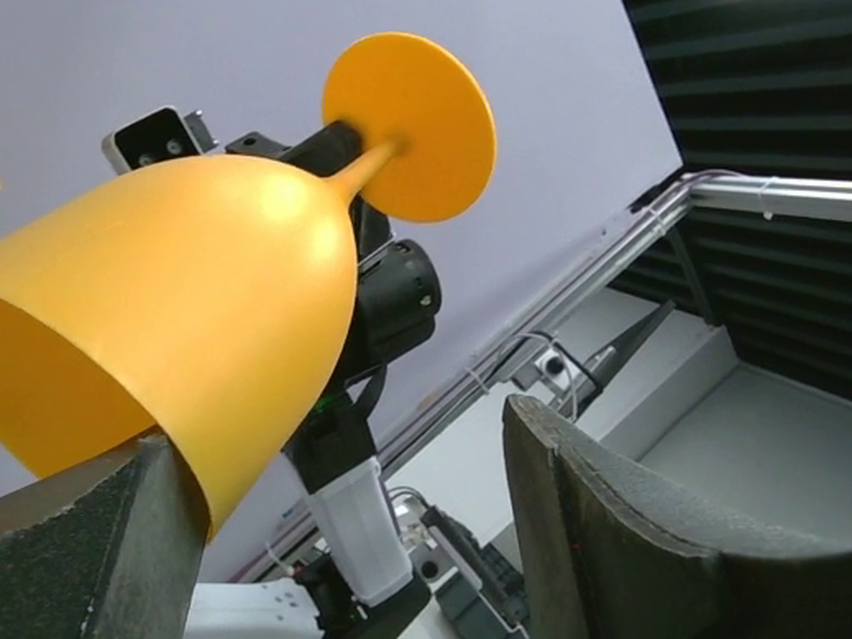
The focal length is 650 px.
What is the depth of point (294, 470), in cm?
43.3
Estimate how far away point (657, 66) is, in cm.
237.4
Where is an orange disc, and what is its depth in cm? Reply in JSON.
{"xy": [396, 86], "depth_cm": 23.4}
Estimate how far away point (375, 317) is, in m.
0.41
